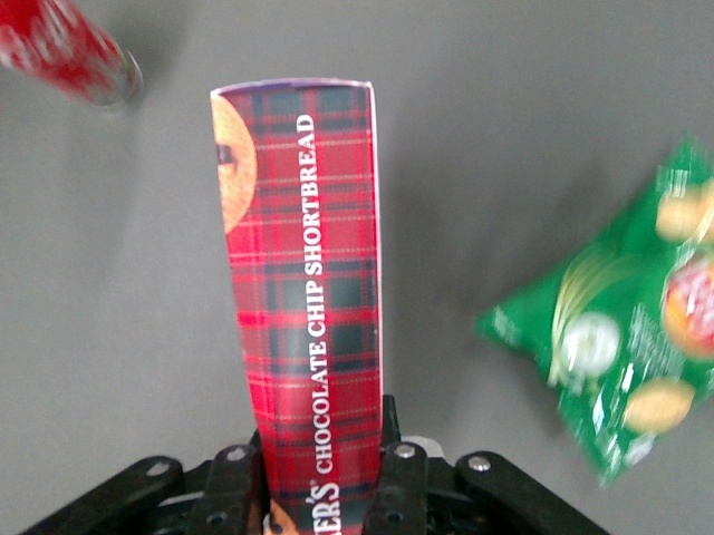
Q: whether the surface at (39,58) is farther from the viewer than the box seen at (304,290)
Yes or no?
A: yes
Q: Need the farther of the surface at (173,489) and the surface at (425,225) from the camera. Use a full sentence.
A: Between the surface at (173,489) and the surface at (425,225), the object deeper in the scene is the surface at (425,225).
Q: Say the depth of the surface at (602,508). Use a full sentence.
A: The z-distance from the camera to the surface at (602,508) is 14.3 inches.
